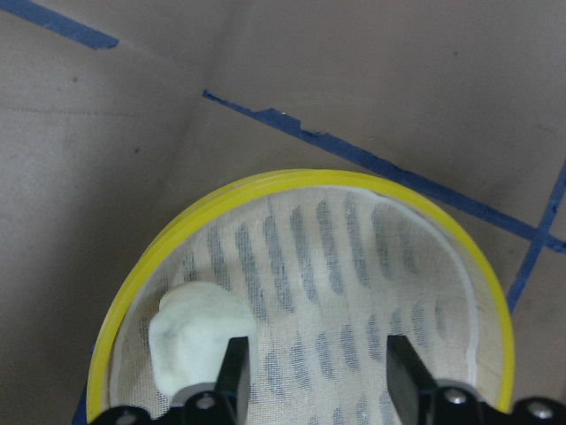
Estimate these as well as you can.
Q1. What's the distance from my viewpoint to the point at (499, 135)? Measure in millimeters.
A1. From the viewpoint of this photo, the point at (499, 135) is 274 mm away.

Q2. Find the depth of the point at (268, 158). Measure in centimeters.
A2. Looking through the camera, the point at (268, 158) is about 24.7 cm away.

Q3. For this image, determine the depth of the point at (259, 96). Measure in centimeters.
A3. From where the picture was taken, the point at (259, 96) is about 24.2 cm away.

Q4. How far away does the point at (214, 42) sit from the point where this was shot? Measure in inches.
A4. From where the picture was taken, the point at (214, 42) is about 9.2 in away.

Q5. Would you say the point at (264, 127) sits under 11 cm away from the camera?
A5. no

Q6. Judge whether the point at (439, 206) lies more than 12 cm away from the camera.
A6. yes

